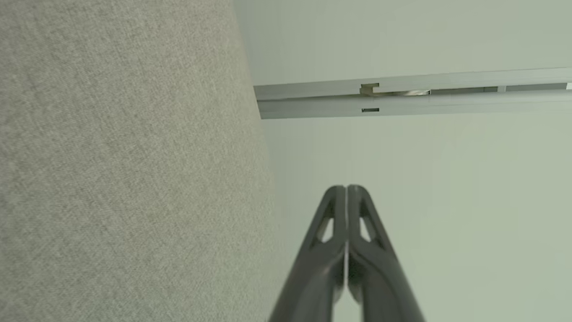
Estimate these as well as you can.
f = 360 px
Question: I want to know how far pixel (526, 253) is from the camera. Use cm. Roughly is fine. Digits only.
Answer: 77

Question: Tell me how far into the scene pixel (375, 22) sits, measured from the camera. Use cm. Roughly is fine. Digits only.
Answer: 59

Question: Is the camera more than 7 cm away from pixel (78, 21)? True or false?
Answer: True.

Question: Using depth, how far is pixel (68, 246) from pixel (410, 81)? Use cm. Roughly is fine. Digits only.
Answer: 60

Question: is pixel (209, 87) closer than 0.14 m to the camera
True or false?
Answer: False.

